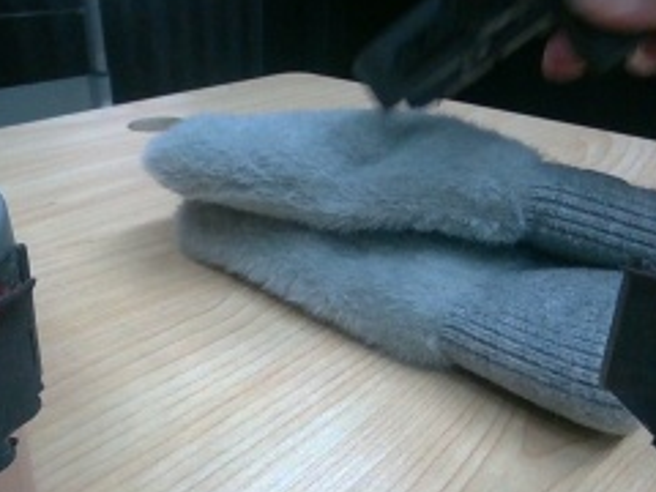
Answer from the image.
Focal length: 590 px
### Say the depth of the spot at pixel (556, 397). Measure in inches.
Maybe 7.0 inches.

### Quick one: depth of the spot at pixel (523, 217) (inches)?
8.3 inches or so.

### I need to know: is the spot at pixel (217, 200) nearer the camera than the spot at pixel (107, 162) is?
Yes.

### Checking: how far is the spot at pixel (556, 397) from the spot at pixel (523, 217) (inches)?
Close to 2.5 inches.

